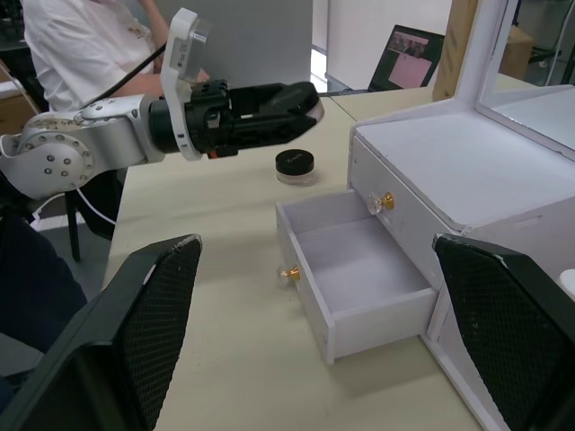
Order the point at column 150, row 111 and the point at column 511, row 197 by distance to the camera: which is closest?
The point at column 511, row 197
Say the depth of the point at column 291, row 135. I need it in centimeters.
30.3cm
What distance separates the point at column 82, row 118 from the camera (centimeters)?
30.1cm
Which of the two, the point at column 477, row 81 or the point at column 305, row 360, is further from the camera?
The point at column 477, row 81
